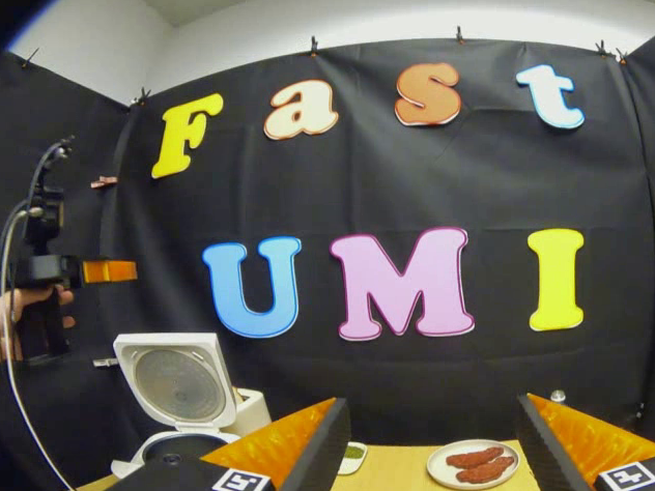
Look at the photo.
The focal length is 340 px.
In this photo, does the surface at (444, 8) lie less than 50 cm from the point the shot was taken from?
no
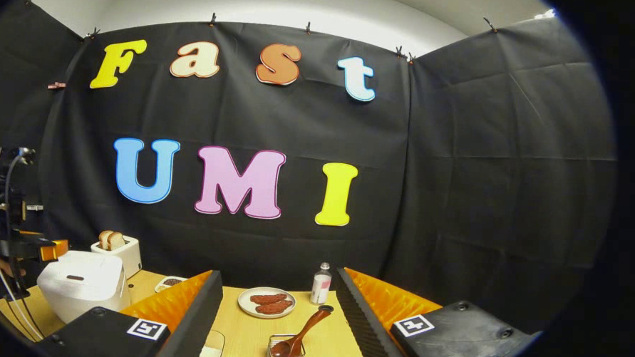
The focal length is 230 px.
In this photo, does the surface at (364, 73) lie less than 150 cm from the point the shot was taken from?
yes
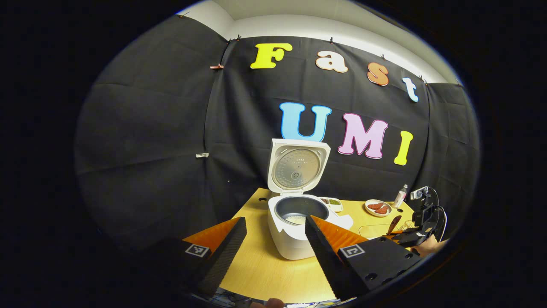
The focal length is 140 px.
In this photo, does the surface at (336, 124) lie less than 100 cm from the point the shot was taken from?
yes
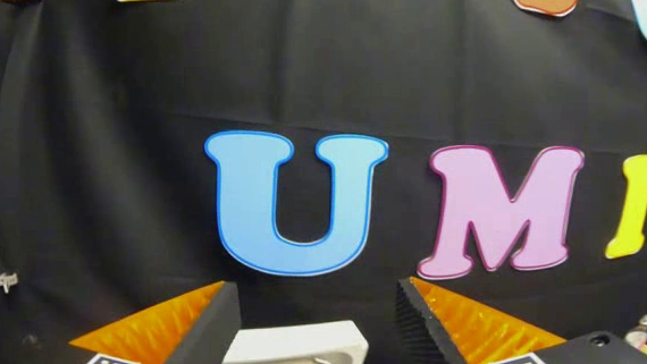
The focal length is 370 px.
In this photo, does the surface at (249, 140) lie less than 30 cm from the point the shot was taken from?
no
